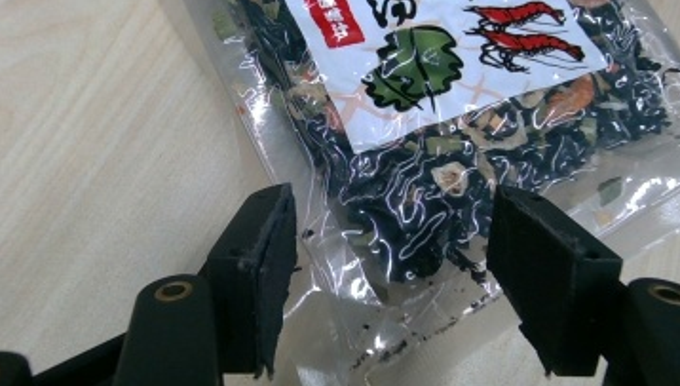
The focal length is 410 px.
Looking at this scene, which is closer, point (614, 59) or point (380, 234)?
point (380, 234)

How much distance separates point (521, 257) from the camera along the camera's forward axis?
0.082m

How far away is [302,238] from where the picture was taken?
0.113 metres

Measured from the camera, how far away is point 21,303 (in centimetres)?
11.1

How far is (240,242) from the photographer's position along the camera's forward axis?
7.2cm

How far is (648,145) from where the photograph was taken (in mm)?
136

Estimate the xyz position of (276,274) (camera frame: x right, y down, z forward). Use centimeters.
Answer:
(-1.2, 1.5, 7.8)

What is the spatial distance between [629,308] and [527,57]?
0.098 meters

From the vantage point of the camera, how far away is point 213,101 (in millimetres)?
135

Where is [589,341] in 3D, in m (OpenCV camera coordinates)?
(0.042, 0.025, 0.068)

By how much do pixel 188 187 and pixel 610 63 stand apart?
14.7 centimetres

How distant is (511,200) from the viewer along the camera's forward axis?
0.282 ft

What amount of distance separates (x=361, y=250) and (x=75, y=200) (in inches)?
3.28

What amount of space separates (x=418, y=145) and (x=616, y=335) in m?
0.070

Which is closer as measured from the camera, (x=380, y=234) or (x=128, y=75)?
(x=380, y=234)

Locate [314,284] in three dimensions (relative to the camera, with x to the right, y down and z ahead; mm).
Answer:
(-7, 24, 108)

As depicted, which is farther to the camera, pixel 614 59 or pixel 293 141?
pixel 614 59

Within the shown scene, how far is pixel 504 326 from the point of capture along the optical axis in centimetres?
12.2

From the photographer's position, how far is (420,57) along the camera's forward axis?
0.422ft

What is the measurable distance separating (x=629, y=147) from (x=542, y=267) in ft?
0.295

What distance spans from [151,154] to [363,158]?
0.065 meters
